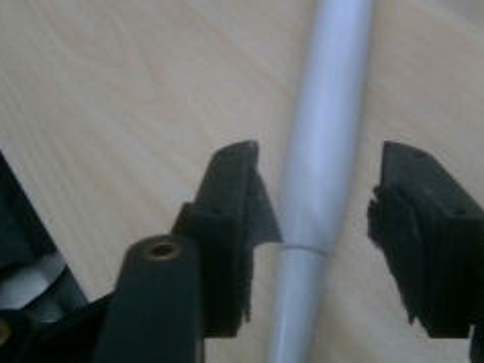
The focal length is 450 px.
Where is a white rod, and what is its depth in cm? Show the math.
Pixel: (317, 172)
Edge pixels: (286, 161), (351, 173)
Span in the image = √((351 - 286)² + (173 - 161)²) = 66 px
True span ≈ 2.4 cm
Depth = focal length · true span / span in the image = 450 · 2.4 / 66 = 16.4 cm
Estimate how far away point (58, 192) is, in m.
0.174
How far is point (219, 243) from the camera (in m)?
0.072
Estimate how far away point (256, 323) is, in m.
0.143
